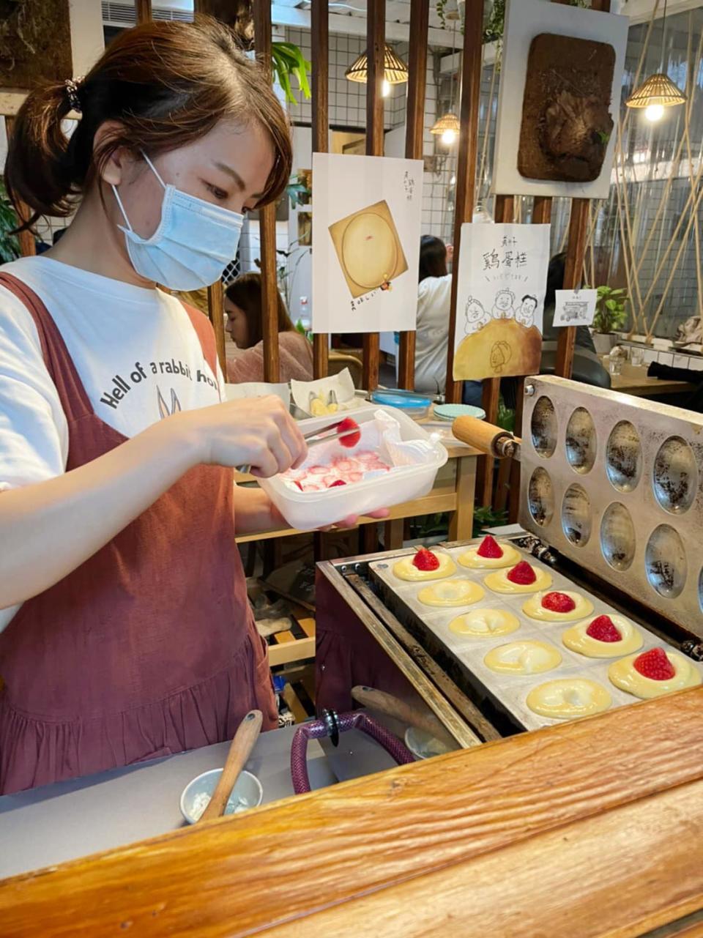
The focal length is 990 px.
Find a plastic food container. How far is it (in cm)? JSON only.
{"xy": [359, 491], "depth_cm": 106.0}
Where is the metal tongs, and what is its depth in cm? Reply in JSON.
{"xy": [318, 438], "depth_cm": 118.8}
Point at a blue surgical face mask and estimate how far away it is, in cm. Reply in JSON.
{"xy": [184, 240], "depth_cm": 108.5}
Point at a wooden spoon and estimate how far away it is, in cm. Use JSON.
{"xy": [233, 764], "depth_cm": 98.1}
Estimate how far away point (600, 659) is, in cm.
104.0
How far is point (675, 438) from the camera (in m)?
1.002
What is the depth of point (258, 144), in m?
1.061
